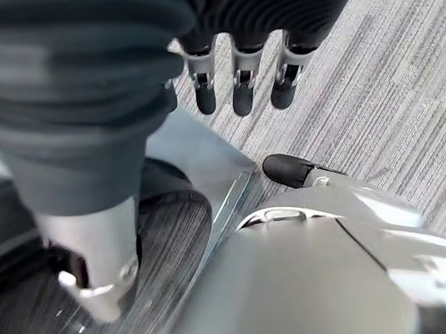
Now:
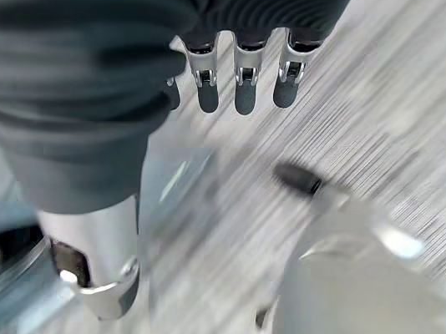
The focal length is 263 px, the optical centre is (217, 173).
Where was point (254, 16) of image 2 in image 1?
on the gripper
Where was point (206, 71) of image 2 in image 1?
on the gripper
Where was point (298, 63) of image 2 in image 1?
on the gripper
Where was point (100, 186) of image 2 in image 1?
on the gripper
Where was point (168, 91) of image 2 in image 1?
on the gripper
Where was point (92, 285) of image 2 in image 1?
on the gripper
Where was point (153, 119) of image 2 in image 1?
on the gripper
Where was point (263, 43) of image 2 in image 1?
on the gripper
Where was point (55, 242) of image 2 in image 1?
on the gripper
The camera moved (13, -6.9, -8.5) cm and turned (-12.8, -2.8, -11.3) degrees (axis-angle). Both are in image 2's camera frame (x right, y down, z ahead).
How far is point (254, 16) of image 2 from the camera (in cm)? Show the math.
In image 1: it moves with the camera, so can't triangulate
Depth by eye: about 7.0 cm
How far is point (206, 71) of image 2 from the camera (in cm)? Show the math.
In image 1: it moves with the camera, so can't triangulate
Depth by eye: about 14.3 cm
